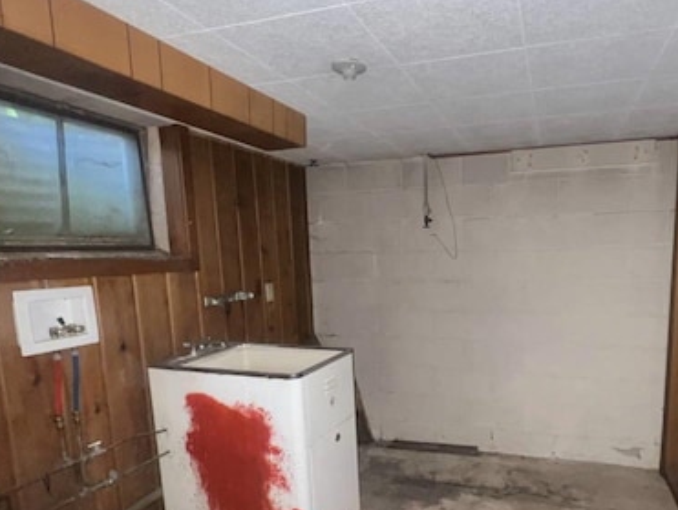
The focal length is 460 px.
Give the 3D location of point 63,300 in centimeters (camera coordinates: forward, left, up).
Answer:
(197, 104, -20)

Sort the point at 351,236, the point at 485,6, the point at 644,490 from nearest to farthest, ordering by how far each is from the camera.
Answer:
the point at 485,6
the point at 644,490
the point at 351,236

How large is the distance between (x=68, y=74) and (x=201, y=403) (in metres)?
1.32

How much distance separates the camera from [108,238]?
8.01ft

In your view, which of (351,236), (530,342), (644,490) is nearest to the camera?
(644,490)

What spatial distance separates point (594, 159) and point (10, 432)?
328 centimetres

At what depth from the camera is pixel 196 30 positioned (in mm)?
1681

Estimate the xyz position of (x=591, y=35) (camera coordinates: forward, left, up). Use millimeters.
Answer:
(1508, -846, 715)

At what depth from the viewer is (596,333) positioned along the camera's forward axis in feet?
9.34

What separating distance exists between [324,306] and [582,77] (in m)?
2.47

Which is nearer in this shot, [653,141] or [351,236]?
[653,141]

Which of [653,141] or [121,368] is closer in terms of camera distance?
[121,368]

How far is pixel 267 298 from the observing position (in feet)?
10.6

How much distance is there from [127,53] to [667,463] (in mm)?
3507

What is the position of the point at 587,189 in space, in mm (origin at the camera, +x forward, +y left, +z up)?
(2885, -1660, 427)

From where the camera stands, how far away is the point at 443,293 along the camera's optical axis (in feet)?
10.9

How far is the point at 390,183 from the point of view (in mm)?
3476

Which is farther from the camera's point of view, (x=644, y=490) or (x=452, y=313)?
(x=452, y=313)

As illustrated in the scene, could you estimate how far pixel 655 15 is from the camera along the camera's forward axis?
4.46 ft

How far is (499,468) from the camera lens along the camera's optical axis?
2886 mm

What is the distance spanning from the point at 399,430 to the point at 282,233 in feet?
5.79

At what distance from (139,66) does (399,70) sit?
2.95ft

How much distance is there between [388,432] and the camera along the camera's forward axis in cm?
352
